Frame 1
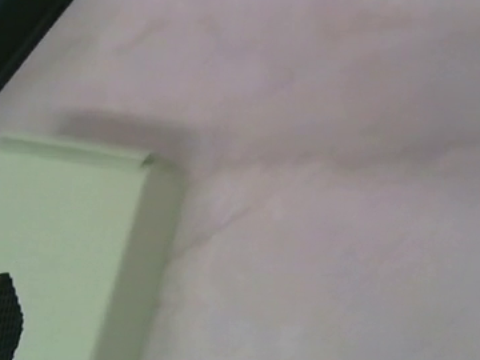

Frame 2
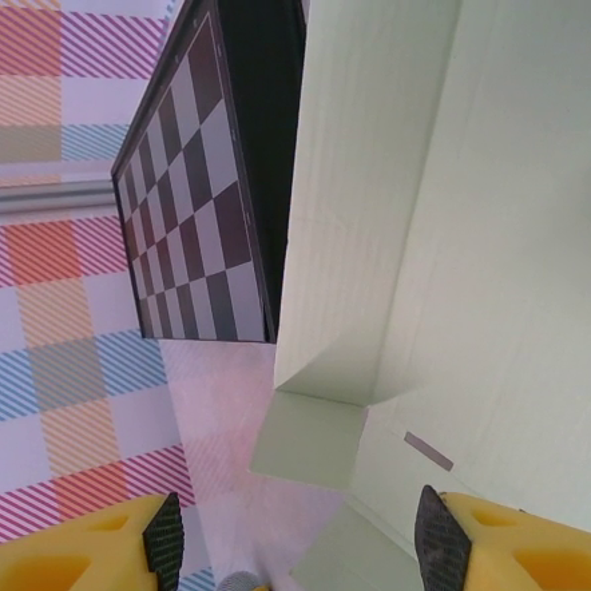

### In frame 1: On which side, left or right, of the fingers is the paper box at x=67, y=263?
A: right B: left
B

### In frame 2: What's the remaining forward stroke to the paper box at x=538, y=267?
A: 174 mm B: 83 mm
B

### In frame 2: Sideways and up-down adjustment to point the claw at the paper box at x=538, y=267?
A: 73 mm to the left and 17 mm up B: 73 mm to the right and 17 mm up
B

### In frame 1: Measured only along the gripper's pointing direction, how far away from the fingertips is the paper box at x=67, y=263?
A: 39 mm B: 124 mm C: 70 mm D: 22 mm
B

